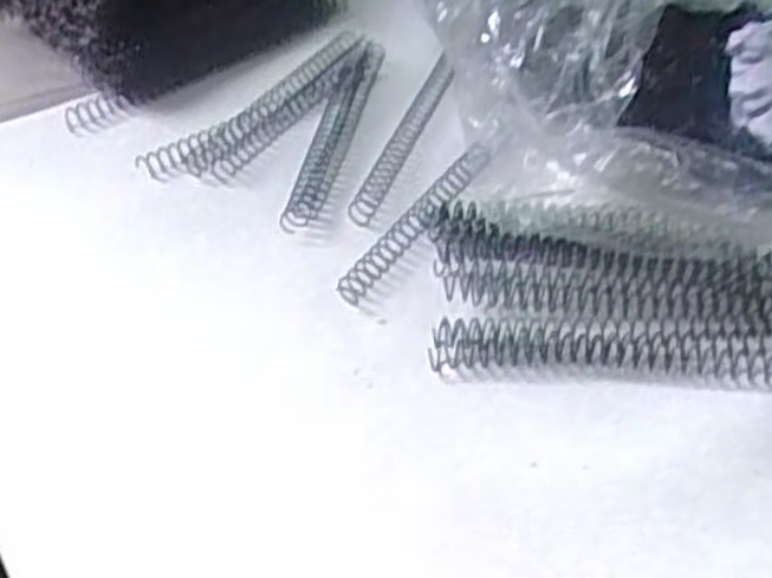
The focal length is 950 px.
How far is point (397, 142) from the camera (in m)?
0.506
